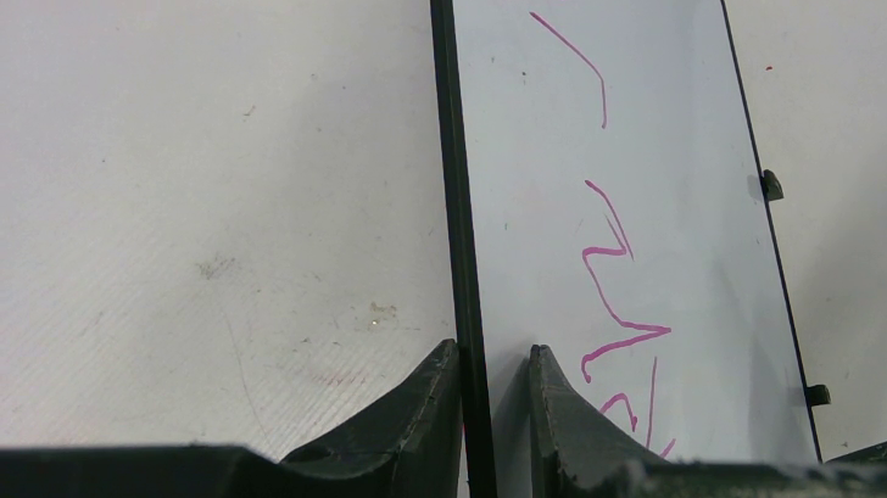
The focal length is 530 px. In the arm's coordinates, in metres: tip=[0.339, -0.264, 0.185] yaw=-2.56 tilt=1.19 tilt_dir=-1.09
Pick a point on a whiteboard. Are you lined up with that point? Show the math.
Whiteboard: at (629, 277)
Going straight down, the gripper lands at: (495, 355)
Gap right in the picture ≈ 0.057 m
Gap up in the picture ≈ 0.038 m
Picture right, in the arm's axes = (cos(yaw), sin(yaw)) = (cos(-2.56), sin(-2.56)) = (-0.836, -0.549)
Picture up, in the arm's axes = (-sin(yaw), cos(yaw)) = (0.549, -0.836)
Move = gap right · picture right + gap up · picture up = 0.057 · (-0.836, -0.549) + 0.038 · (0.549, -0.836) = (-0.027, -0.063) m
Target = tip + move = (0.339, -0.264) + (-0.027, -0.063) = (0.312, -0.327) m
Distance to move = √((-0.027)² + (-0.063)²) = 0.069 m
Lined up (within 0.02 m)? 0.069 ≥ 0.02, so no
